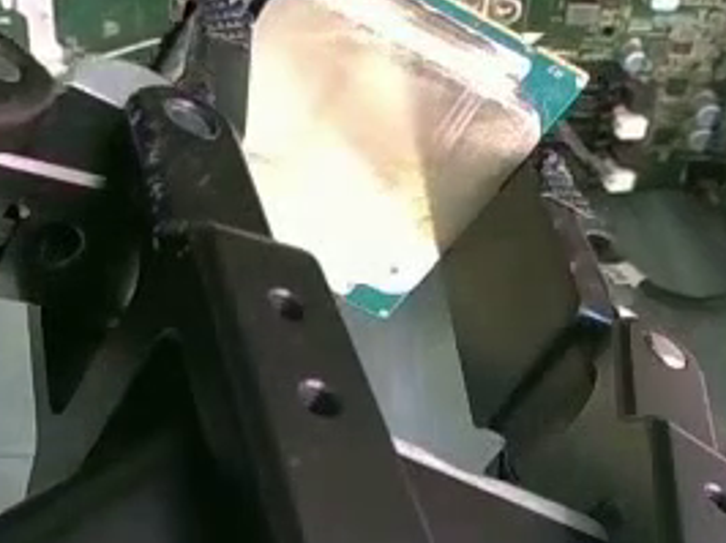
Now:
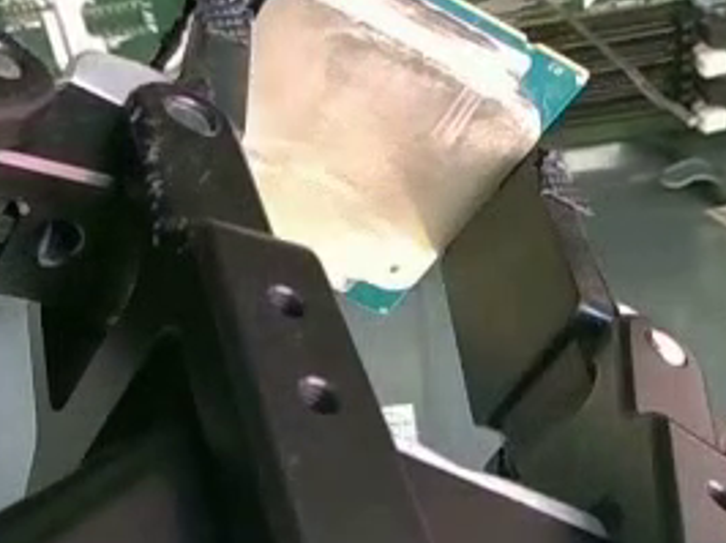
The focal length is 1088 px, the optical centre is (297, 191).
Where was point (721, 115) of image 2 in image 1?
[627, 177]
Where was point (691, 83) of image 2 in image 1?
[605, 142]
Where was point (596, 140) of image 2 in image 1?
hidden
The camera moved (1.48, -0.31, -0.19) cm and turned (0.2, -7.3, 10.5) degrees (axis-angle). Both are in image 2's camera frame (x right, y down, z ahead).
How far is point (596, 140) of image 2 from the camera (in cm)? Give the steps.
In image 1: hidden, so can't triangulate
Estimated depth ≈ 35.0 cm
